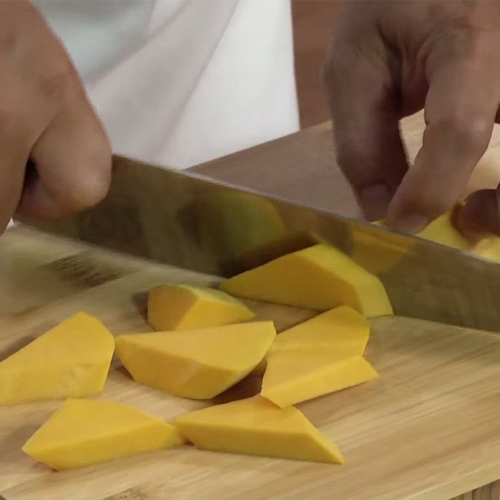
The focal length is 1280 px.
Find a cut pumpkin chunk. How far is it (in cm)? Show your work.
Pixel: (313, 282)
Opposite edges: (222, 282), (384, 289)
Size in pixels = √((384 - 222)² + (289 - 282)²) = 162 px
Physical size ≈ 6.0 cm
Depth = focal length × physical size / size in pixels = 1280 × 6.0 / 162 = 47.4 cm
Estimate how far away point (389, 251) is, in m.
0.466
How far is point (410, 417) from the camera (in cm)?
42.3
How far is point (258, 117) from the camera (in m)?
0.648
